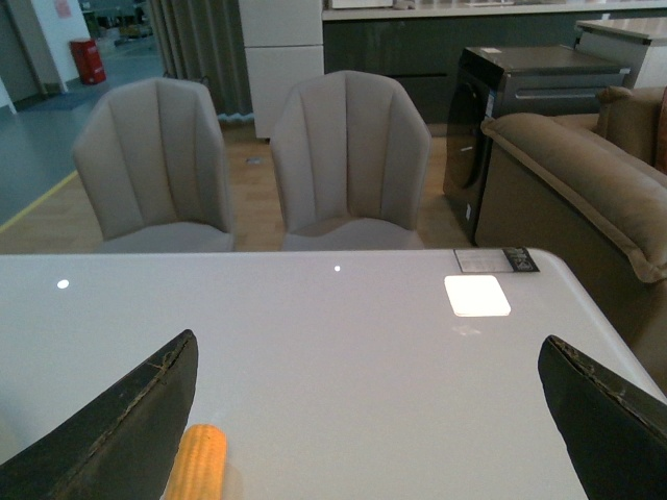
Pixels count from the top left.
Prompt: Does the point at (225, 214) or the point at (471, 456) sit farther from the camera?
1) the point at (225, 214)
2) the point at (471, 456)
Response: 1

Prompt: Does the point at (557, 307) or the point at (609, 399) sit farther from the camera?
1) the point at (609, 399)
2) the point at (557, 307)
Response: 2

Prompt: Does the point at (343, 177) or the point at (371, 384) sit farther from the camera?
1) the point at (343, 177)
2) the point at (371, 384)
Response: 1

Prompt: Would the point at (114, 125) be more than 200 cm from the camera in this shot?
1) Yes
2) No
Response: 2

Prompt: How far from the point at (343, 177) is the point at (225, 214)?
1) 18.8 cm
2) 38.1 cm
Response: 2

